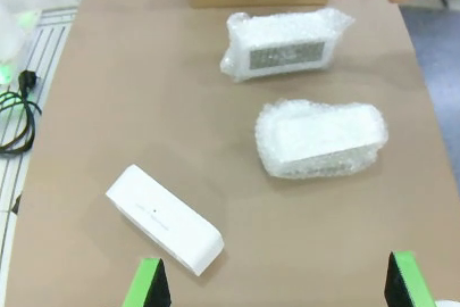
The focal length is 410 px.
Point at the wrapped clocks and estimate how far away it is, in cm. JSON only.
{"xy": [283, 43], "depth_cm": 55.5}
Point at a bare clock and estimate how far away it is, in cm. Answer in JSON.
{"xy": [164, 217], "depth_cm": 41.8}
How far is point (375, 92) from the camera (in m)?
0.607
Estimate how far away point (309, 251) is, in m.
0.477
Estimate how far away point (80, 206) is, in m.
0.496
